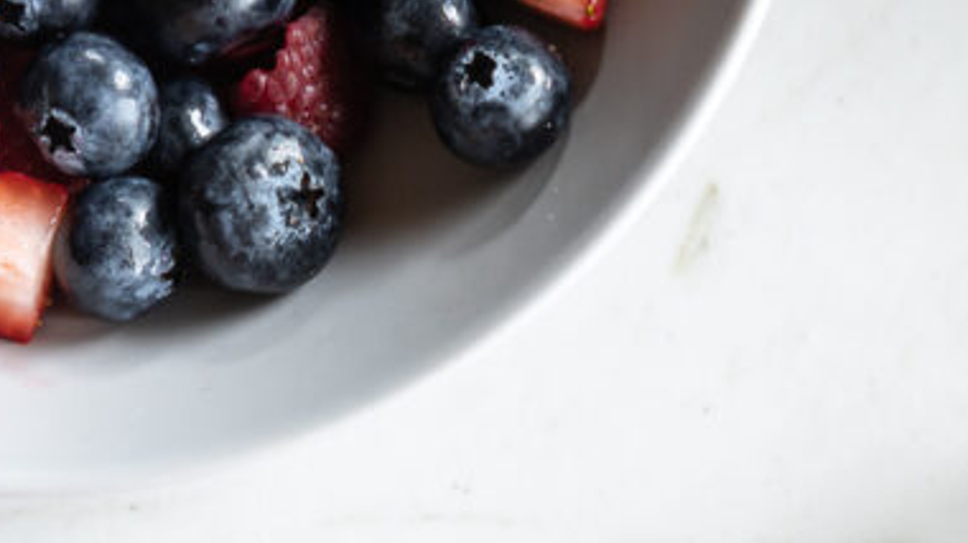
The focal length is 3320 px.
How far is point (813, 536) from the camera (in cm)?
39.5
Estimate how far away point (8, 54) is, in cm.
35.0
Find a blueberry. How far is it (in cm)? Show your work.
Location: (261, 205)
Edge pixels: (235, 289), (289, 118)
Apparent size = sqrt((289 - 235)^2 + (289 - 118)^2) = 179 px
True size ≈ 1.8 cm
Depth = focal length * true size / apparent size = 3320 * 1.8 / 179 = 33.4 cm
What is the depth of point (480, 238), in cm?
35.0
